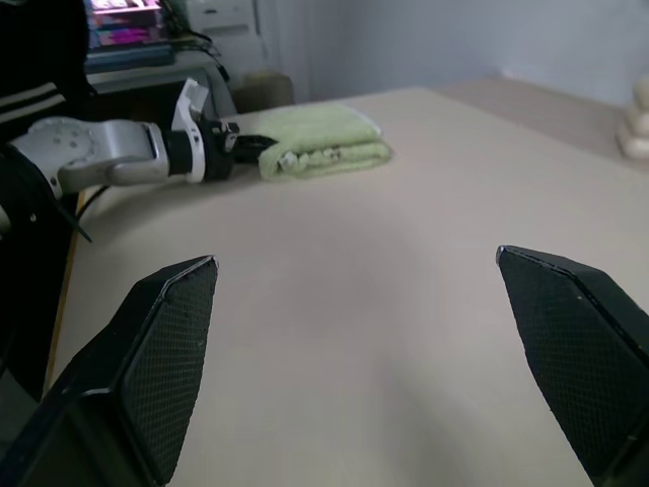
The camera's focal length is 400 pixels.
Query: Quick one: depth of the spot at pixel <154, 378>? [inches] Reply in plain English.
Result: The depth of the spot at pixel <154, 378> is 2.5 inches.
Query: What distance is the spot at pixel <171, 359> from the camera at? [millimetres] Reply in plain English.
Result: The z-distance from the camera to the spot at pixel <171, 359> is 71 millimetres.
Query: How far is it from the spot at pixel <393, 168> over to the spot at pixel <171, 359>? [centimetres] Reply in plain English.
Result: The Euclidean distance from the spot at pixel <393, 168> to the spot at pixel <171, 359> measures 43.0 centimetres.
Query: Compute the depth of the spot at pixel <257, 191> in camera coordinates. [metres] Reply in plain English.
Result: The spot at pixel <257, 191> sits 0.444 metres from the camera.
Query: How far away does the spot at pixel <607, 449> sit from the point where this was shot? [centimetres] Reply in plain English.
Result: The camera sees the spot at pixel <607, 449> at a depth of 6.4 centimetres.
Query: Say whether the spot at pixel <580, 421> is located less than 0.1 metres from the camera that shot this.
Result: Yes
